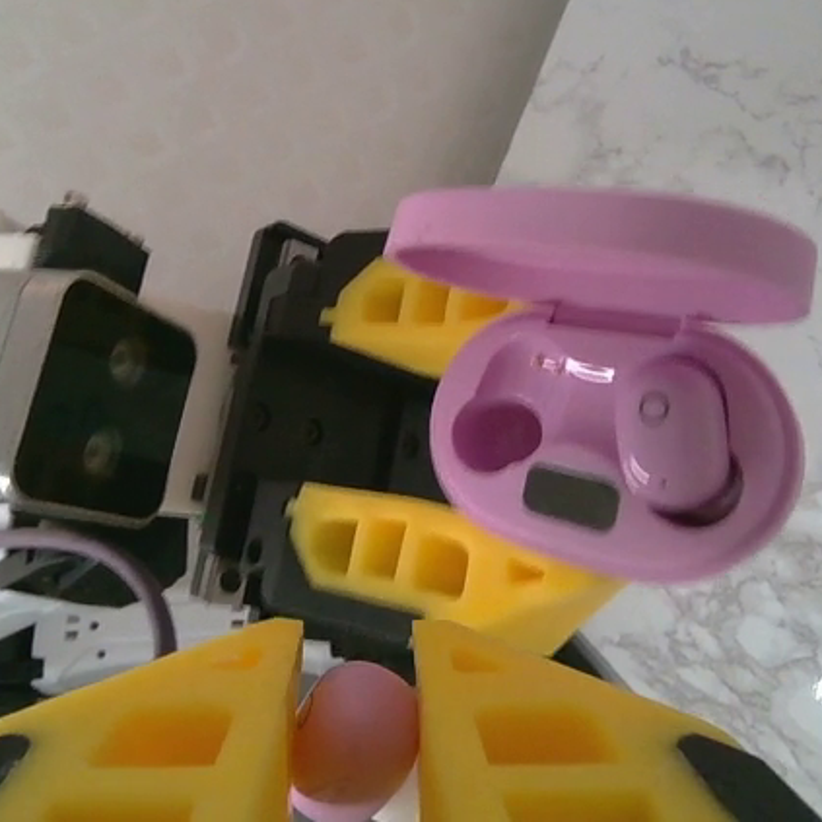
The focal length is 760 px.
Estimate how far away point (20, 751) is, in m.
0.061
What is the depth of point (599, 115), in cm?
59.5
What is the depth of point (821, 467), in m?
0.391
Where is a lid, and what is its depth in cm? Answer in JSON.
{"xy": [609, 249], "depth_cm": 9.1}
